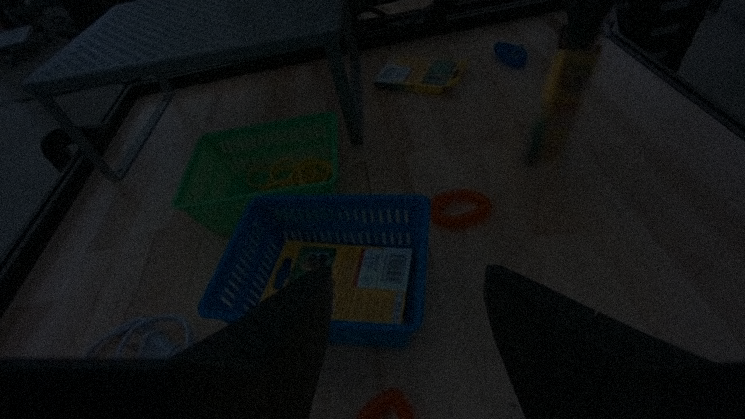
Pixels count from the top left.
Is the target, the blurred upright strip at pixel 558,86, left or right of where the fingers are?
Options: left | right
right
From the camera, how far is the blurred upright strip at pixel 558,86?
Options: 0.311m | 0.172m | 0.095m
0.311m
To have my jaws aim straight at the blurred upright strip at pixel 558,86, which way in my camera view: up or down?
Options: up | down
up
